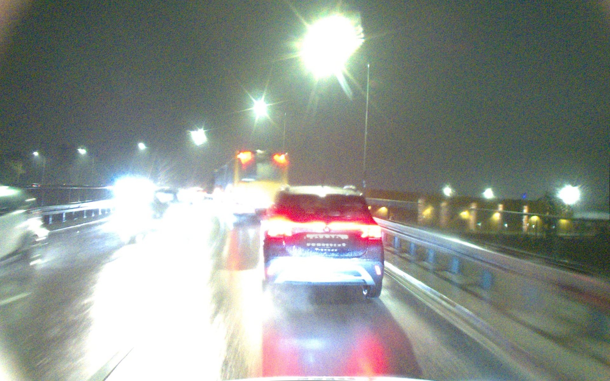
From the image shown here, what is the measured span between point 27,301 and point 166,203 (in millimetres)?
8483

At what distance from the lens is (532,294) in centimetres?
643

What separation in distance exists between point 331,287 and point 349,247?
518 mm

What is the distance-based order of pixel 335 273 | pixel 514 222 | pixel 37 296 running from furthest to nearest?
pixel 514 222, pixel 37 296, pixel 335 273

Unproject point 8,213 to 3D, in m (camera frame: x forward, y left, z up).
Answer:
(8.83, 5.19, -0.43)

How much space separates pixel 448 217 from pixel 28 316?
13379 mm

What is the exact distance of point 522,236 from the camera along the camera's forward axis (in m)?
12.2

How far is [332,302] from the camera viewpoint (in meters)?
6.27

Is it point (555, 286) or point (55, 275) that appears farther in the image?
point (55, 275)

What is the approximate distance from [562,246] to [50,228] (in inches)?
407

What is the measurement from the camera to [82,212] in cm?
2239

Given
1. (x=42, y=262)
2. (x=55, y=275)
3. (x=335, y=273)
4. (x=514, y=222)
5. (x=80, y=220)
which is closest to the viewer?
(x=335, y=273)

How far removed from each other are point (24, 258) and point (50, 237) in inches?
35.1

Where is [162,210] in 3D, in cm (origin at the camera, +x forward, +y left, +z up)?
(1490, 429, -64)

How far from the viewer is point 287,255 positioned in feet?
20.4

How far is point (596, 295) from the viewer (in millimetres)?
4785

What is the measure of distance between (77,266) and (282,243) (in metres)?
5.29

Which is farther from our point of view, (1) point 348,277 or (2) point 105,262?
(2) point 105,262

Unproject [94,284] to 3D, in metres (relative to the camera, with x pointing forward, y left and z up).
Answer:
(7.93, 3.33, -1.43)

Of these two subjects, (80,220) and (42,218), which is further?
(80,220)

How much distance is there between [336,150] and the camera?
21.1ft

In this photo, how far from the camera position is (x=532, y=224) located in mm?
11696

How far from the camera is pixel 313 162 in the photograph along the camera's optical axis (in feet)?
20.9
